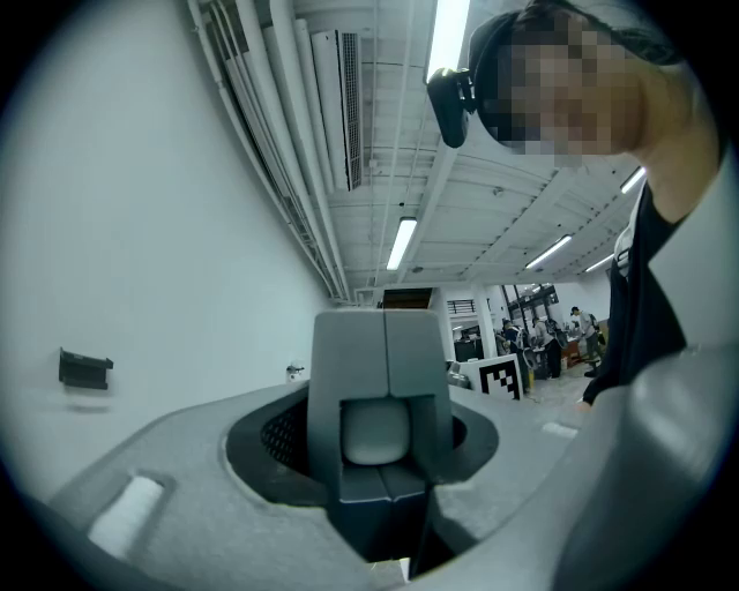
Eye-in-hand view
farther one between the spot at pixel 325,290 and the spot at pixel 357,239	the spot at pixel 325,290
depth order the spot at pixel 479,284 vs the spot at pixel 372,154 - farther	the spot at pixel 479,284
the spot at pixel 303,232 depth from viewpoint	6.8ft
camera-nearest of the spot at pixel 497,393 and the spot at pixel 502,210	the spot at pixel 497,393
